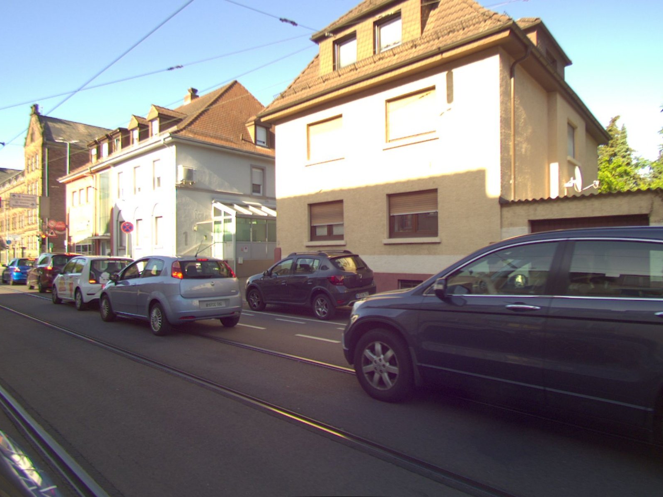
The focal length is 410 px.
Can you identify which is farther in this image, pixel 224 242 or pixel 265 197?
pixel 265 197

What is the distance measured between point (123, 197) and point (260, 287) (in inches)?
780

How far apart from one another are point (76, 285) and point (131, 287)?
13.8ft

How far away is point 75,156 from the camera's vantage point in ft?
205

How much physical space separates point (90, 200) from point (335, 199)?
2496 centimetres

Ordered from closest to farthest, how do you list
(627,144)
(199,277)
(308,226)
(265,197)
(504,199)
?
(199,277)
(504,199)
(308,226)
(265,197)
(627,144)

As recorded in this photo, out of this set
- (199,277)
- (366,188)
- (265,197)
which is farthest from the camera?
(265,197)

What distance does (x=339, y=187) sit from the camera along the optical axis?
47.0ft

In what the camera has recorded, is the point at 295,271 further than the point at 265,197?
No

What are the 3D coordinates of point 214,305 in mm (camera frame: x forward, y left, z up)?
(7778, 2179, -1025)

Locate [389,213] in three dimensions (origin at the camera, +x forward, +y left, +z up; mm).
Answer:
(13101, -1850, 1078)

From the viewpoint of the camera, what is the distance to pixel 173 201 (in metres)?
22.6

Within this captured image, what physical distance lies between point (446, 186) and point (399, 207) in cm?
174

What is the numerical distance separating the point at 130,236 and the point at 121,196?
11.5 feet

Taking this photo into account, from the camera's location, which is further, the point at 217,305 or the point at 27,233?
the point at 27,233

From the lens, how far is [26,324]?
9026mm

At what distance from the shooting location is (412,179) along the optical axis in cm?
1234

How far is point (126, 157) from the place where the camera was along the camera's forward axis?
1032 inches

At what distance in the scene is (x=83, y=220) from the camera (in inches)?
1269

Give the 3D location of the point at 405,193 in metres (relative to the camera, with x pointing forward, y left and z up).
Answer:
(12.71, -2.30, 1.67)

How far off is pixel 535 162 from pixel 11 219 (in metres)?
91.1

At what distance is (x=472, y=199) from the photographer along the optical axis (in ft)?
36.4

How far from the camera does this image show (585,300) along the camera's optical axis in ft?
9.61
